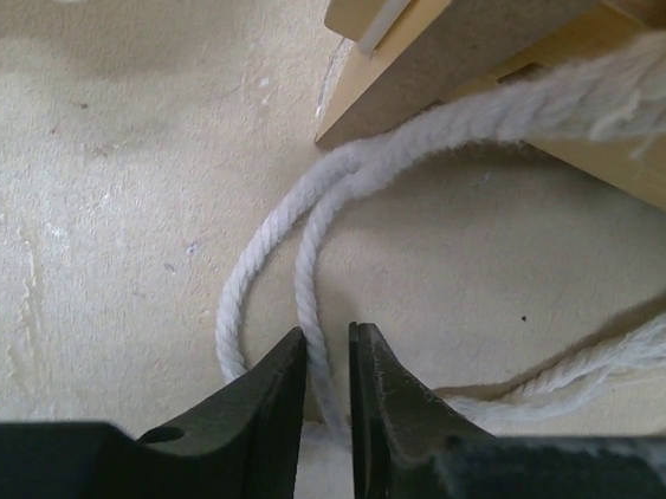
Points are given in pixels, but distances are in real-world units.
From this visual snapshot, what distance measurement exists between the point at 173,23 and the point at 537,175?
11.9 centimetres

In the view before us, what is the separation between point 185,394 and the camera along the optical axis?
149 millimetres

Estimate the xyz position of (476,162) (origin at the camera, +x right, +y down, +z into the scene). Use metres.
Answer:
(0.045, -0.028, 0.158)

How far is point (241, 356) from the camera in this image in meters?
0.15

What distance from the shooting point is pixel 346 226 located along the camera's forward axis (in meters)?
0.15

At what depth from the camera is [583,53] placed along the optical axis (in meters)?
0.08

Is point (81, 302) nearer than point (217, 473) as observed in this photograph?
No

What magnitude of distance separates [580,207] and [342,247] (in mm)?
82

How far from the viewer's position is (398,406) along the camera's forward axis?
0.09 meters

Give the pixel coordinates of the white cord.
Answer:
(408, 140)

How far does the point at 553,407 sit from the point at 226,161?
0.13m

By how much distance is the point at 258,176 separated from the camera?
149 millimetres

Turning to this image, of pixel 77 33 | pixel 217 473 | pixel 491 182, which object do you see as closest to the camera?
pixel 217 473

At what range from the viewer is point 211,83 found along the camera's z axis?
0.475 ft

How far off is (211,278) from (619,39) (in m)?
0.12

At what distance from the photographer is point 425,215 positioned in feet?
0.52

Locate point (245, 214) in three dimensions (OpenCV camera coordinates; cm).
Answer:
(-2.5, -1.0, 14.9)

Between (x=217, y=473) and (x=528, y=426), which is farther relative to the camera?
(x=528, y=426)
